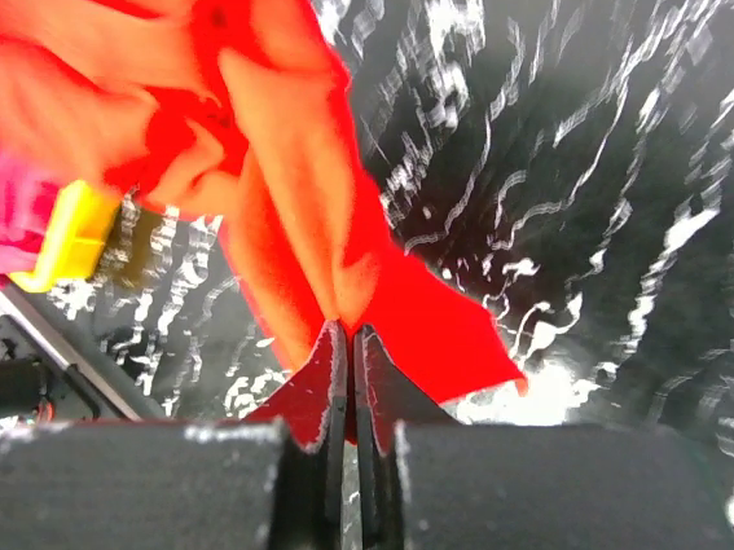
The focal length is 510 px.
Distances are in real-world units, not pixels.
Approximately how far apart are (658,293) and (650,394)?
0.064 metres

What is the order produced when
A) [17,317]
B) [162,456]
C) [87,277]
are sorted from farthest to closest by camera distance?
1. [17,317]
2. [87,277]
3. [162,456]

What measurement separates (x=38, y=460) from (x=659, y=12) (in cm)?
40.4

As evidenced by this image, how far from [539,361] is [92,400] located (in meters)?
0.450

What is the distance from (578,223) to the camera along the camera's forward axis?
0.342 m

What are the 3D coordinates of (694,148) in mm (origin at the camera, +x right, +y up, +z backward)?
(204, 79, -316)

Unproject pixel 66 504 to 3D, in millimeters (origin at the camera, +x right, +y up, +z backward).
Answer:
(-19, -14, -31)

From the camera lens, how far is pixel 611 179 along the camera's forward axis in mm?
334

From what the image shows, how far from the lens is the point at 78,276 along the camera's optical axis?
52.6cm

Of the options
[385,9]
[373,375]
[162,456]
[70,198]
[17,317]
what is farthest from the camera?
[17,317]

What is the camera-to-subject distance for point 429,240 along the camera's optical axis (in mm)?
385

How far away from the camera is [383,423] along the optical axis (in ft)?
0.254

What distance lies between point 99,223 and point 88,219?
16 millimetres

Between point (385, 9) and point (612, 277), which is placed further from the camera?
point (385, 9)

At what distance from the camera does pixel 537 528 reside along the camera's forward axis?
3.1 cm

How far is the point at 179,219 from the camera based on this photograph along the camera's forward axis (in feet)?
1.607

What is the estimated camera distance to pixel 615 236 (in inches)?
13.10

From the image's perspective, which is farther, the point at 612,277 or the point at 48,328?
the point at 48,328

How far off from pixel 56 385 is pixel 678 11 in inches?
25.80

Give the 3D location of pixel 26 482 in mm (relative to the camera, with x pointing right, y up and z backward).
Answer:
(-22, -13, -32)

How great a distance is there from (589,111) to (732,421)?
212 mm

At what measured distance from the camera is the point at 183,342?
0.484 metres
